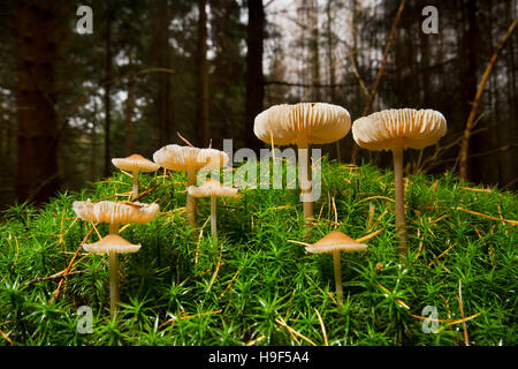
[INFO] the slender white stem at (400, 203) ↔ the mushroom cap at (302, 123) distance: 6 cm
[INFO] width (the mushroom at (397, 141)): 4 cm
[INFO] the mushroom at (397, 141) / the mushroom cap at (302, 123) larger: the mushroom
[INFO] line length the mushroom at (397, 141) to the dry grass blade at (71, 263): 16 cm
